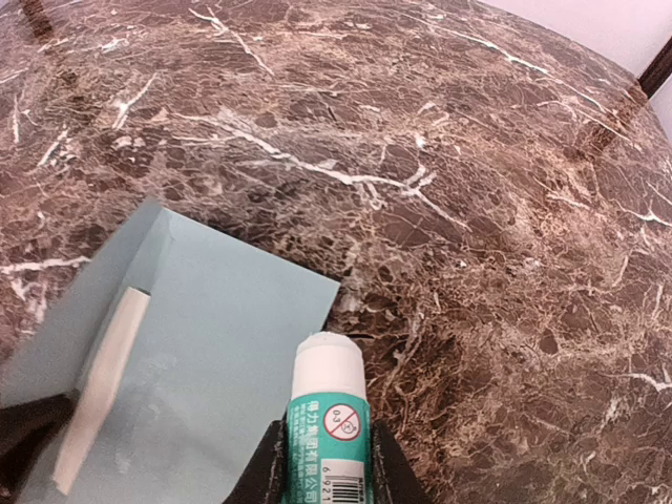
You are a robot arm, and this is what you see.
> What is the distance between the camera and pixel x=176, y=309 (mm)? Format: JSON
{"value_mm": 183}
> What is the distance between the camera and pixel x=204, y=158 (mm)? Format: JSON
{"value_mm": 231}
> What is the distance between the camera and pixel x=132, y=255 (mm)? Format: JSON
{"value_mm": 194}
